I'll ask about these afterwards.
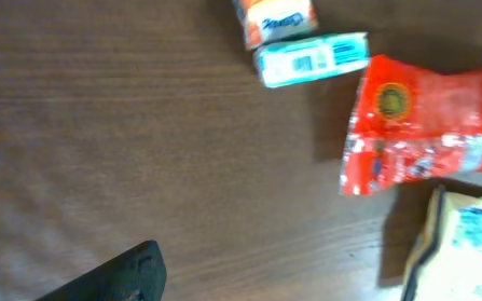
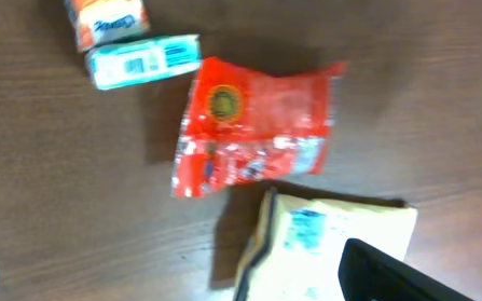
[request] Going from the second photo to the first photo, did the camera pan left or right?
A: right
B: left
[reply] B
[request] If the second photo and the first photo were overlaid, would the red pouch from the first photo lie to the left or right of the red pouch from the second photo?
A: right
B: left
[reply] A
